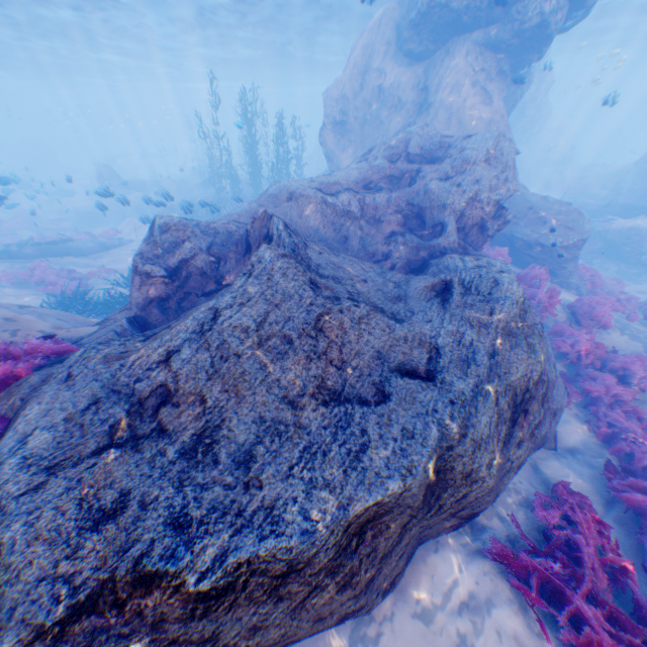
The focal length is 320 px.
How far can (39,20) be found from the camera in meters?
22.7

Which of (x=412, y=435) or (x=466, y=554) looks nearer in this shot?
(x=412, y=435)

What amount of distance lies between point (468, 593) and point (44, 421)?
5182mm

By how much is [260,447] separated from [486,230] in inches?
333

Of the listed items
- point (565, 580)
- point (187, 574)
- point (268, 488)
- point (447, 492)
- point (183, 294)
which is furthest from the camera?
point (183, 294)

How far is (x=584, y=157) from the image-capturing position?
51906 millimetres

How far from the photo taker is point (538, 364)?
4.57 metres

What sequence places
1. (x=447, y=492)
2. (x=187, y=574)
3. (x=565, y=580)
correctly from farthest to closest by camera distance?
(x=565, y=580) > (x=447, y=492) > (x=187, y=574)

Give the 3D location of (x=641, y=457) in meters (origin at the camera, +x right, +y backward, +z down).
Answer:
(6.18, -6.29, 2.60)

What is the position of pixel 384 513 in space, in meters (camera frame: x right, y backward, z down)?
(0.56, -2.97, 1.74)

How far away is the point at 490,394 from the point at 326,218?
660 centimetres

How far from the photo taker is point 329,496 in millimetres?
2756

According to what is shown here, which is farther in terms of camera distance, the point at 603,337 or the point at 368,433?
the point at 603,337

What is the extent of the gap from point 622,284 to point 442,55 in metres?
13.2

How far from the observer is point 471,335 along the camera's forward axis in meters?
4.37

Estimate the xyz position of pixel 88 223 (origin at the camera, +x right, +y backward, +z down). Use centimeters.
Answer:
(-2189, -3012, -927)

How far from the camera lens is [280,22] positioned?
24797 millimetres

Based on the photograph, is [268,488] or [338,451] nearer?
[268,488]

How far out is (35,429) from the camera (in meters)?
3.19

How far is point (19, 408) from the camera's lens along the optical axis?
375 centimetres

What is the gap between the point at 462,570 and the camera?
411 centimetres

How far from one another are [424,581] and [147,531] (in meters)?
3.58

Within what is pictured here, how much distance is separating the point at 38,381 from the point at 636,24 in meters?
47.8
